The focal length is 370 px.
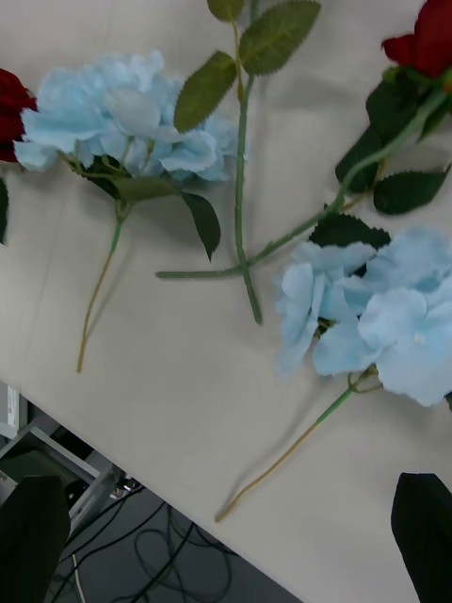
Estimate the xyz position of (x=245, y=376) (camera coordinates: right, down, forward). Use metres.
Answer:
(0.021, 0.063, 0.318)

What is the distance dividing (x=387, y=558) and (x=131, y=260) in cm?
33.2

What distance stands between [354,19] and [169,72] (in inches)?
5.60

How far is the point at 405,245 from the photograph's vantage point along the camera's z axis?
0.658 ft

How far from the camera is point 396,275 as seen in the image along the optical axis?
19.2 centimetres

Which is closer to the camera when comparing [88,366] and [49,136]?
[49,136]

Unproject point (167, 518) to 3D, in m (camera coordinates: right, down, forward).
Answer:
(-0.189, 0.755, 1.284)

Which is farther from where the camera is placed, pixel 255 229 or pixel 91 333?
pixel 91 333

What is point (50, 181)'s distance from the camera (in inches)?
14.36

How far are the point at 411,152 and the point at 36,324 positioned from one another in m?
0.386

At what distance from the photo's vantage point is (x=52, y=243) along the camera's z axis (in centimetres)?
37.6

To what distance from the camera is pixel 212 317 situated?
0.321 metres

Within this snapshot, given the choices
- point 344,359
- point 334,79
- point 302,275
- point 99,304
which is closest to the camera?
point 344,359

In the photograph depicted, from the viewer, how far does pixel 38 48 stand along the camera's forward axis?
34.6 cm

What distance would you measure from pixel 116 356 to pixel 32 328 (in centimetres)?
11.3

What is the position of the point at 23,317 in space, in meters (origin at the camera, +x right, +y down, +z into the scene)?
(-0.220, 0.017, 0.409)

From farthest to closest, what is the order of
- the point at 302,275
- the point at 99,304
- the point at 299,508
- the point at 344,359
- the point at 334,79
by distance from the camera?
the point at 99,304, the point at 299,508, the point at 334,79, the point at 302,275, the point at 344,359

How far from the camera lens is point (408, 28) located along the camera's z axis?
0.773 feet

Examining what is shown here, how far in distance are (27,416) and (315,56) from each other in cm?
166.9

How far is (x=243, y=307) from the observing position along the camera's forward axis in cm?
30.9

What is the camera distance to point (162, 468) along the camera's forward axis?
36.9cm

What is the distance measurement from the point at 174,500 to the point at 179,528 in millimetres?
1076
